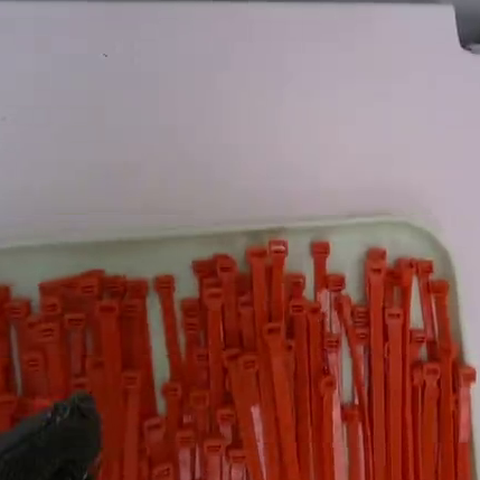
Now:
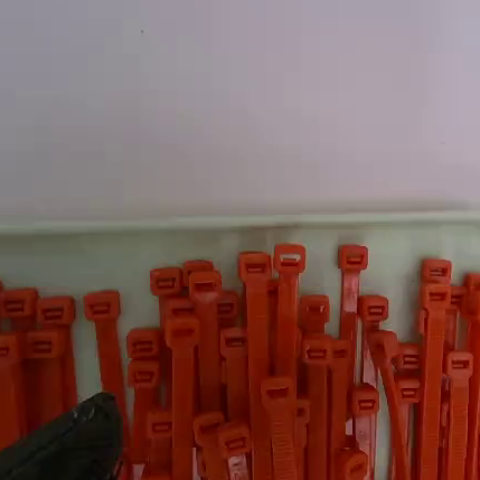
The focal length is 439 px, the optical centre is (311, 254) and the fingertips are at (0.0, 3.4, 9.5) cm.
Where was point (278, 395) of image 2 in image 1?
[274, 333]
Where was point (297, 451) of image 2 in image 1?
[288, 372]
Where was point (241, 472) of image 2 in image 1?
[253, 384]
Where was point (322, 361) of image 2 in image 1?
[301, 313]
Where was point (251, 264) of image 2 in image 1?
[254, 253]
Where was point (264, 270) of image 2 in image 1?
[262, 256]
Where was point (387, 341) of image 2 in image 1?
[344, 301]
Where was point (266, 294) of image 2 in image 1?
[264, 272]
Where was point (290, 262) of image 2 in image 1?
[278, 250]
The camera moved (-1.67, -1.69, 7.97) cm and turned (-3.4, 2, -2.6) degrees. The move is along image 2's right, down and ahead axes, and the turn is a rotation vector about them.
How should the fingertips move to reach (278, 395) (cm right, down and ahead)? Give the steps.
In image 1: (274, 333)
Lens distortion: small
With the camera's turn undone = (274, 333) rotated by (3.4, -2, 2.6) degrees = (256, 305)
Parallax in y = 305 - 395 = -90 px
Pixels from centre = 305 - 254 = 51 px
Depth = (focal length * move down - pixels from centre * move ahead) / parallax = (439 * (-1.69) - 51 * 7.97) / (-90) = (-741.91 - 406.47) / (-90) = -1148.38 / (-90) = 12.8 cm
Right of the camera = (x - centre x) * depth / focal length = (278 - 311) * 12.8 / 439 = -1.0 cm
Down from the camera = (y - centre y) * depth / focal length = (395 - 254) * 12.8 / 439 = 4.1 cm
From the fingertips = (right, down, depth) - fingertips = (-1.0, 4.1, 12.8) - (0.0, 3.4, 9.5) = (-1.0, 0.7, 3.3) cm
Between the fingers? no
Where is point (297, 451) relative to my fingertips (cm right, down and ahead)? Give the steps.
In image 1: (288, 372)
Lens distortion: small
With the camera's turn undone = (288, 372) rotated by (3.4, -2, 2.6) degrees = (268, 343)
Parallax in y = 343 - 451 = -108 px
Pixels from centre = 343 - 254 = 89 px
Depth = (focal length * move down - pixels from centre * move ahead) / parallax = (439 * (-1.69) - 89 * 7.97) / (-108) = (-741.91 - 709.33) / (-108) = -1451.24 / (-108) = 13.4 cm
Right of the camera = (x - centre x) * depth / focal length = (297 - 311) * 13.4 / 439 = -0.4 cm
Down from the camera = (y - centre y) * depth / focal length = (451 - 254) * 13.4 / 439 = 6.0 cm
From the fingertips = (right, down, depth) - fingertips = (-0.4, 6.0, 13.4) - (0.0, 3.4, 9.5) = (-0.4, 2.6, 3.9) cm
Between the fingers? no
